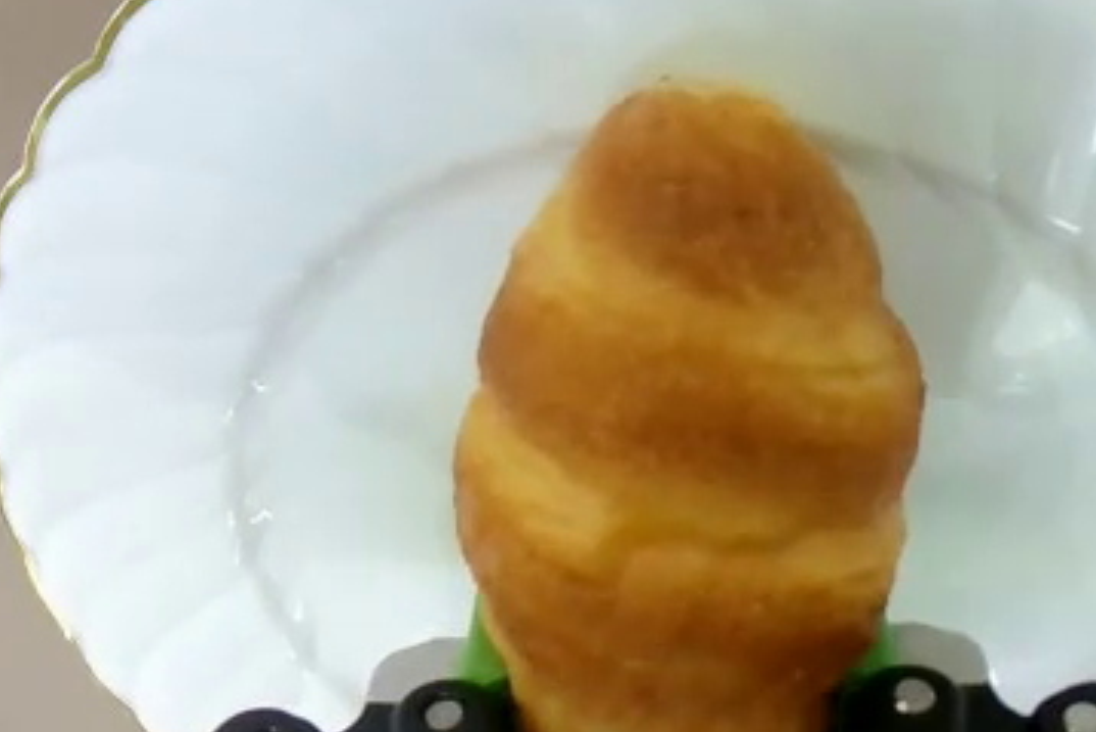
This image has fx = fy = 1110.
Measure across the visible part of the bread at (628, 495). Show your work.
Actual size ~ 4.7 cm
Opposite edges: (455, 472), (904, 534)
Size in pixels = sqrt((904 - 455)**2 + (534 - 472)**2) = 453 px
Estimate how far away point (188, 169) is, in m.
0.126
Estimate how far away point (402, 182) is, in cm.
12.6
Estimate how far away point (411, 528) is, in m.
0.156
